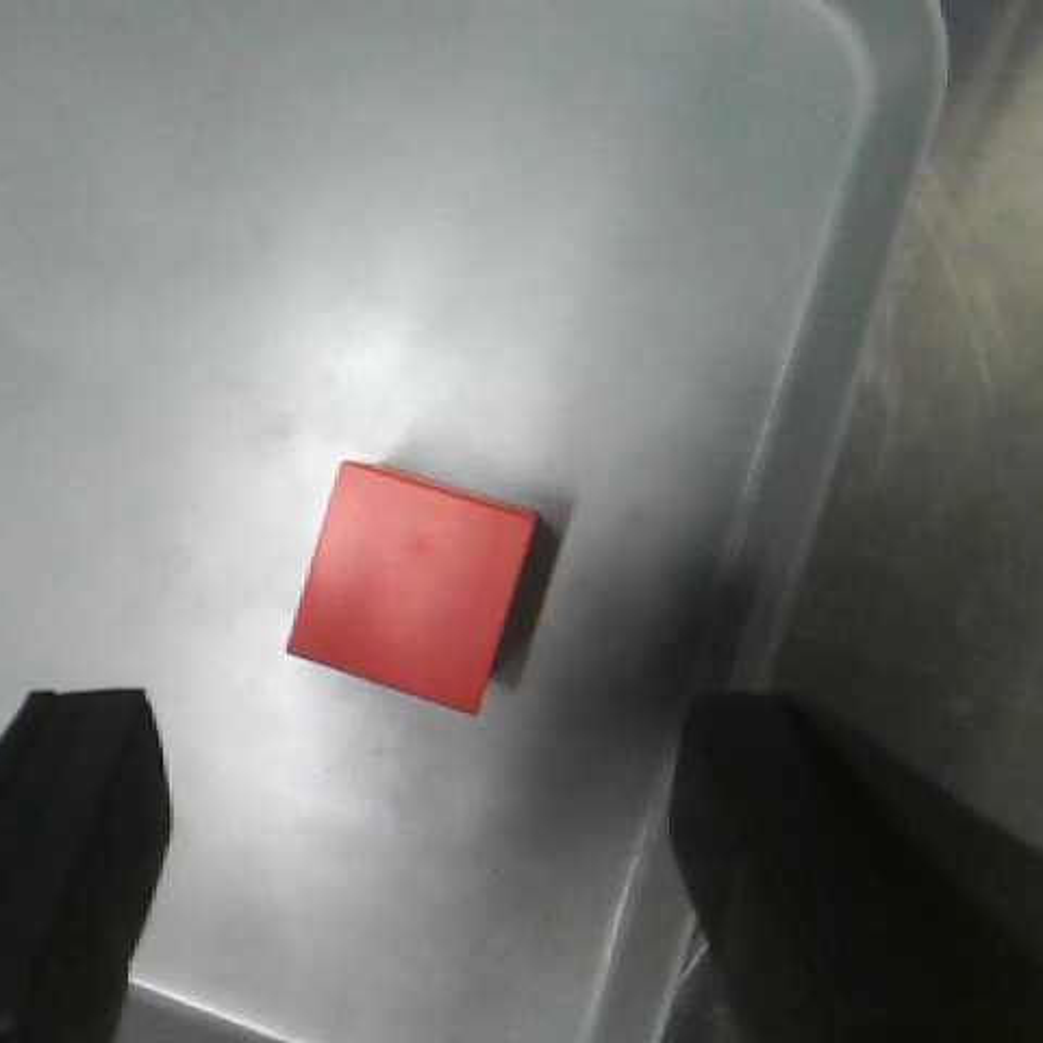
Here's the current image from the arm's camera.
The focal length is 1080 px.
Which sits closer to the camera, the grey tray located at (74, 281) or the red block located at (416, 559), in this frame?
the red block
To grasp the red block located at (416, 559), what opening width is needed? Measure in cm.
about 3.5 centimetres
